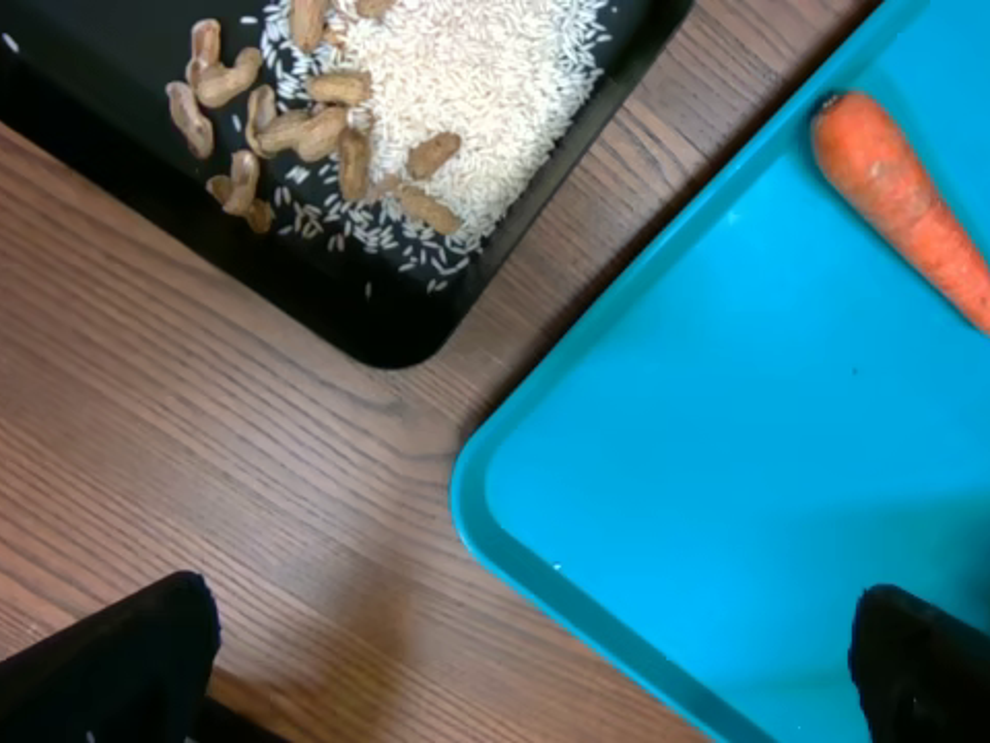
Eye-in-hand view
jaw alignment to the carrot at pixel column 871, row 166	12 cm right / 3 cm up.
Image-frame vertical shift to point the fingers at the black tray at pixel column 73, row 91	Up.
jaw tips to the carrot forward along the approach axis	18 cm.
